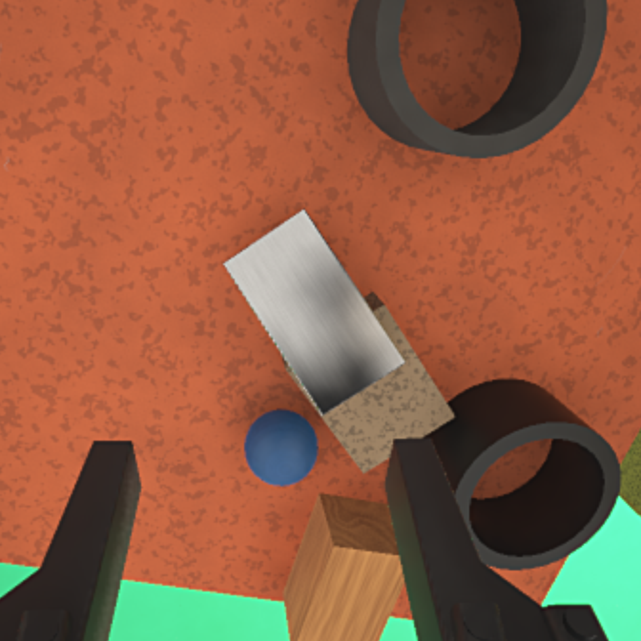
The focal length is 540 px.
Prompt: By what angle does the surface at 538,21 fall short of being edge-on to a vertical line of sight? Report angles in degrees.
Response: 0°

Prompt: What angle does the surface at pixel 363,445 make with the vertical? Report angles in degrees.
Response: 90°

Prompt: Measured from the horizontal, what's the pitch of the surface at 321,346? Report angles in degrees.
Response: 22°

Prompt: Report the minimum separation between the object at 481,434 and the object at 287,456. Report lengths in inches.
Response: 2.7 in

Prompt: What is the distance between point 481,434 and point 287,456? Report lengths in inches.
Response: 4.1 in

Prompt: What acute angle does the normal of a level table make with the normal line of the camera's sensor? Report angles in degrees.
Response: 24°

